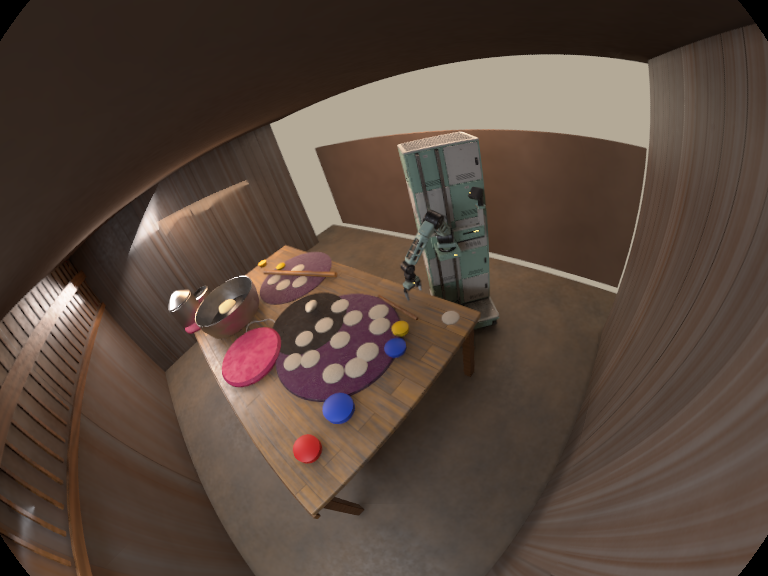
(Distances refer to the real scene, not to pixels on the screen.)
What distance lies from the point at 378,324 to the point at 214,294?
77.80 inches

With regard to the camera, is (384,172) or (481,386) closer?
(481,386)

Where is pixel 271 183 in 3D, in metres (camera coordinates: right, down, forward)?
(-1.799, -1.671, 3.936)

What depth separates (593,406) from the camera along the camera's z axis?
1242 mm

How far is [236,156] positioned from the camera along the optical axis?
336.1 centimetres

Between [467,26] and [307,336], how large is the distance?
2038 mm

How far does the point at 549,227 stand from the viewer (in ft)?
8.570

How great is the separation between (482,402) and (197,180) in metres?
4.333

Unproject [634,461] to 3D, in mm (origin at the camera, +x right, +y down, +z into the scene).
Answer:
(671, 465, 408)

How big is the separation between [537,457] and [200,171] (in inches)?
193.81

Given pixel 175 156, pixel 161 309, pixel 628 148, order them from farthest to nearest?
pixel 161 309
pixel 628 148
pixel 175 156

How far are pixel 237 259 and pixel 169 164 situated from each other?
2.459 meters

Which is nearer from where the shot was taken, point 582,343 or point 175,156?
point 175,156

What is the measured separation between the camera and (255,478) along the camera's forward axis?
1866 mm

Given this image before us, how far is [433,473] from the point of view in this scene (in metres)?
1.669

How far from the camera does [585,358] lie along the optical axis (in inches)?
76.59

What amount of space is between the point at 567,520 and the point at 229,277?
15.178 feet

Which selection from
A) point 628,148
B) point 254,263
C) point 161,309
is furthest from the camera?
point 254,263

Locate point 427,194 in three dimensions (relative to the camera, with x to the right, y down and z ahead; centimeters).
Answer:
(31.4, -67.5, 189.3)

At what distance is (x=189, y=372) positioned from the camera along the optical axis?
314.1 centimetres

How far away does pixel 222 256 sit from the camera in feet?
12.088

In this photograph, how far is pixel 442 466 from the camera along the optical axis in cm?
169.4

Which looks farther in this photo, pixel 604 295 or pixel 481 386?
pixel 604 295
